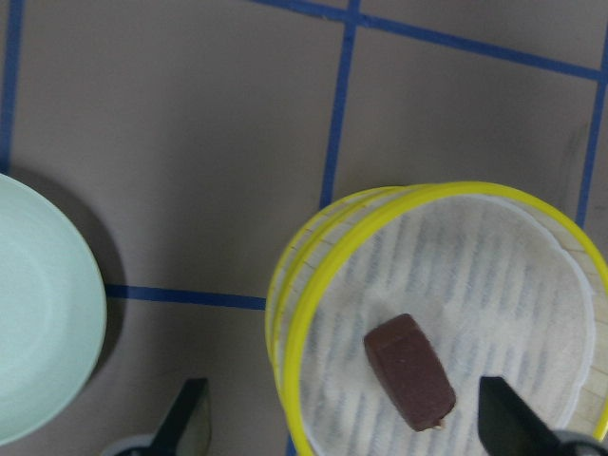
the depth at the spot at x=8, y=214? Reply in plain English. The distance between the lens and the spot at x=8, y=214 is 318 mm.
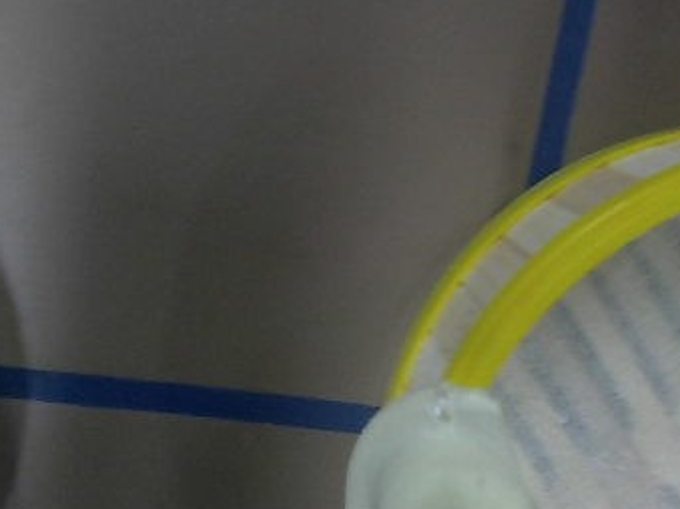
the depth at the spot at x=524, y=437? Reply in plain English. The distance between the lens and the spot at x=524, y=437 is 201 mm.
